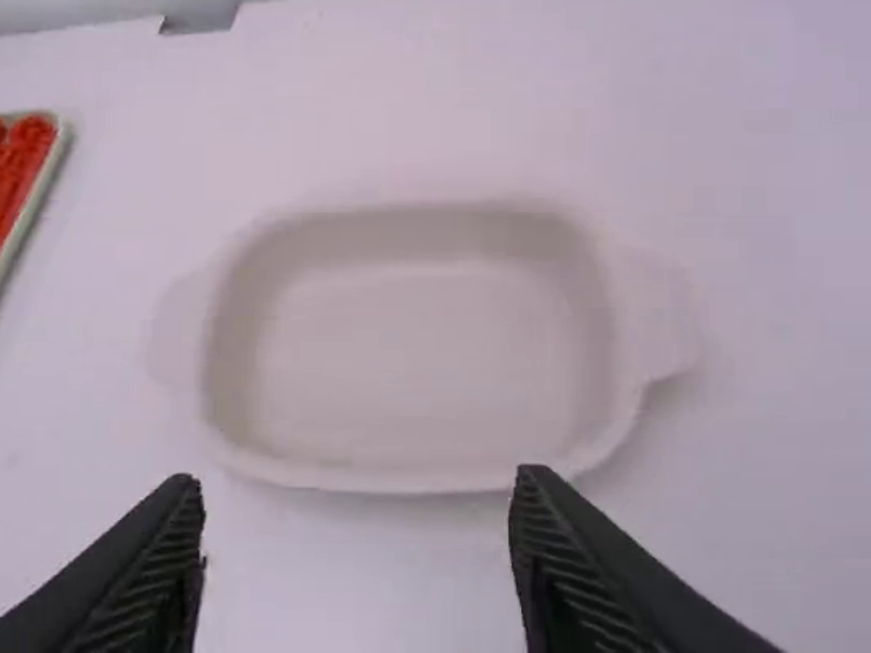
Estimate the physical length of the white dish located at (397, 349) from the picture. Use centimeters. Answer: 23.6
